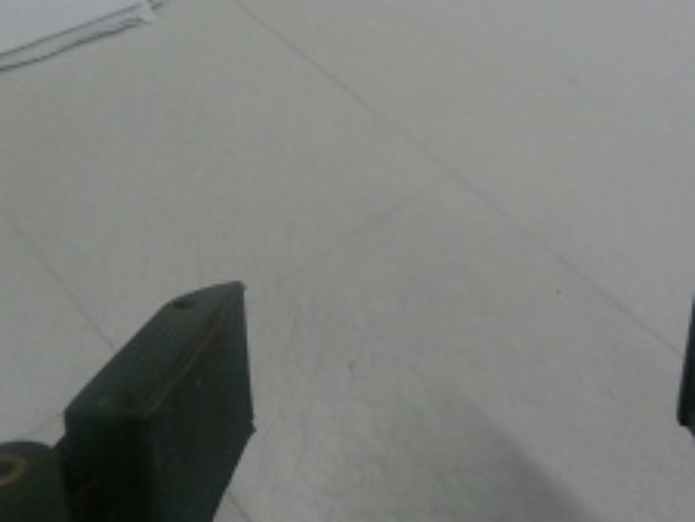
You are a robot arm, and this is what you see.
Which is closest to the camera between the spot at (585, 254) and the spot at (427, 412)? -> The spot at (427, 412).
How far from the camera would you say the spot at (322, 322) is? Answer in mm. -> 145 millimetres.
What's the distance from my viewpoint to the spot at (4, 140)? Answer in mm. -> 172 millimetres.
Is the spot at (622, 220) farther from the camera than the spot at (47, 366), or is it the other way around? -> The spot at (622, 220).
